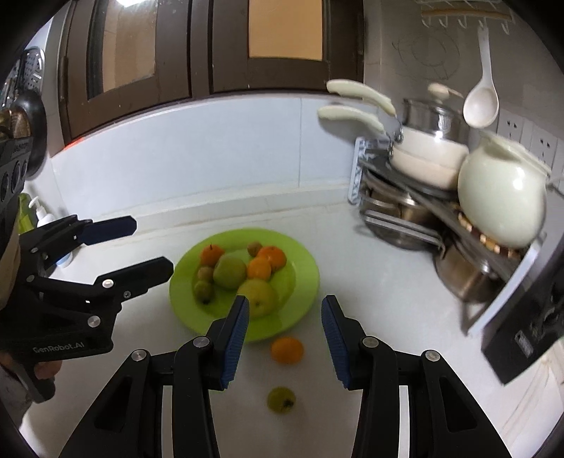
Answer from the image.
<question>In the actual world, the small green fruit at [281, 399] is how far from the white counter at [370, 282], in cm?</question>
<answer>22.1</answer>
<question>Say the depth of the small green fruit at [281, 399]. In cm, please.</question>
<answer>16.9</answer>
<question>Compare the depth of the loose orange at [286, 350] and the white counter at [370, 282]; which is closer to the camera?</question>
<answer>loose orange</answer>
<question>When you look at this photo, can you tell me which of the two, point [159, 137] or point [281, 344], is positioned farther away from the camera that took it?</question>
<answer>point [159, 137]</answer>
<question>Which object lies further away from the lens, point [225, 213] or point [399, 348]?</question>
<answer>point [225, 213]</answer>
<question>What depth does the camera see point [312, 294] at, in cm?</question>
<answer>27.9</answer>
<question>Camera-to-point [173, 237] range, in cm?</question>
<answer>40.8</answer>
